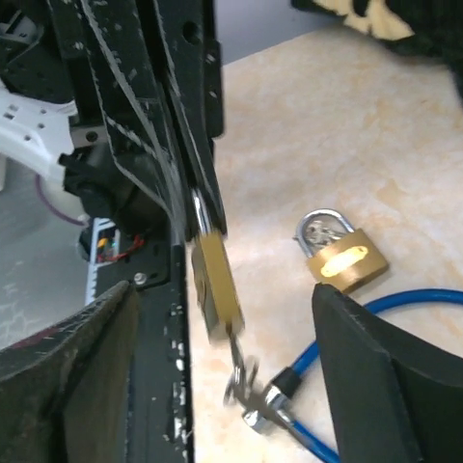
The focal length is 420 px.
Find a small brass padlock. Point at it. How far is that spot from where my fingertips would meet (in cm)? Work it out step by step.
Where the fingertips would meet: pixel (229, 292), depth ≈ 14.9 cm
Small brass padlock: pixel (346, 259), depth ≈ 40.7 cm
Forward = object depth − fingertip depth = 40.7 − 14.9 = 25.8 cm
Right of the fingertips ≈ 10.8 cm
Down from the fingertips ≈ 0.4 cm
Straight-line distance = √(forward² + right² + down²) = √(25.8² + 10.8² + 0.4²) = 28.0 cm
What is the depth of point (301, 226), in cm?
45.4
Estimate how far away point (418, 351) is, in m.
0.087
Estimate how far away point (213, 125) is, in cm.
17.7
